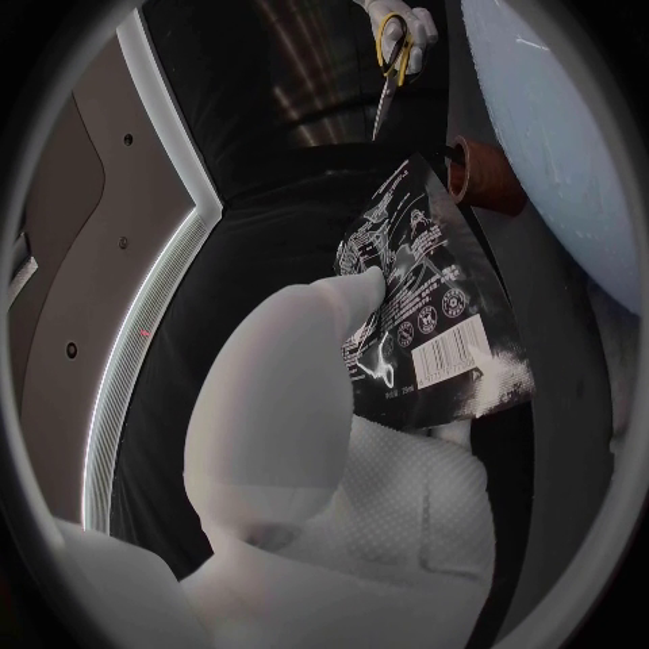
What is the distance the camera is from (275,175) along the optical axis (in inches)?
40.86

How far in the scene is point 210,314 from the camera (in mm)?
839

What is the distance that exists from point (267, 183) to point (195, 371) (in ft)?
3.430

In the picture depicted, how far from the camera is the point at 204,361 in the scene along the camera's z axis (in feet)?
2.355

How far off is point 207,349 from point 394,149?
1.284 meters

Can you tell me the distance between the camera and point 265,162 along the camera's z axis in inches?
38.12

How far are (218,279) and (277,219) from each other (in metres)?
0.455

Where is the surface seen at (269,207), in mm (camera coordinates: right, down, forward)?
(-383, -641, 1119)

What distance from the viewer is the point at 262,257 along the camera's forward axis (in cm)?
90.9

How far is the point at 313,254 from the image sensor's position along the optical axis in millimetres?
828

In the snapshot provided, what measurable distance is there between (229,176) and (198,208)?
0.301 meters

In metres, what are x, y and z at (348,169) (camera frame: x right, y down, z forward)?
(0.135, -0.760, 0.964)

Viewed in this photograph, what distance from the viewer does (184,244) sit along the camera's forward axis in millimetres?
1074

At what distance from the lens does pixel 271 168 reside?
3.275 ft

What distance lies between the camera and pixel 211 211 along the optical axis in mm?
1142

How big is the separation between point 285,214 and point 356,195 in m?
0.429

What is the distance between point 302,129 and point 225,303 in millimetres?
878

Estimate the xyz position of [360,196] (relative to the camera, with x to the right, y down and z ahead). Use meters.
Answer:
(0.192, -0.575, 0.922)
